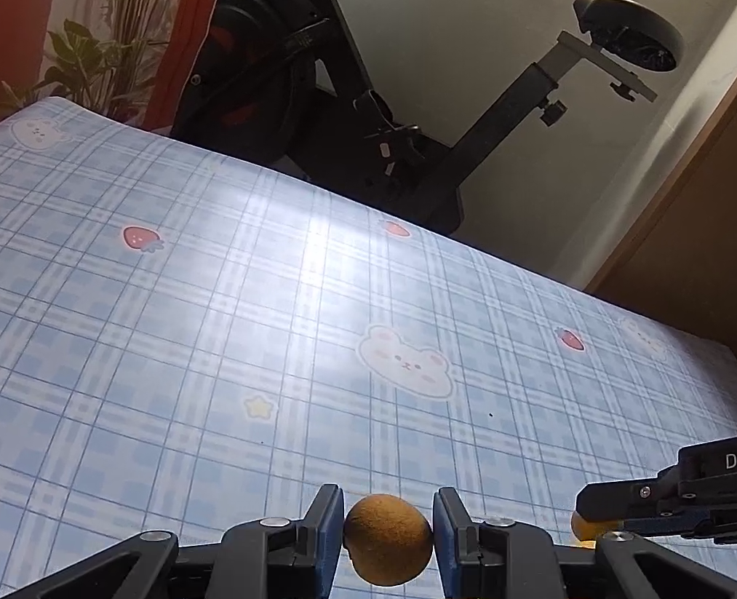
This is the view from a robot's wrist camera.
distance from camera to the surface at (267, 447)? 10.8 inches
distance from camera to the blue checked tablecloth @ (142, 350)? 11.3 inches
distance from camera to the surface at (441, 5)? 48.0 inches
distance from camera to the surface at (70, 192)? 14.4 inches
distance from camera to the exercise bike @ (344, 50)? 42.2 inches
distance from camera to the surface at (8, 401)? 8.9 inches
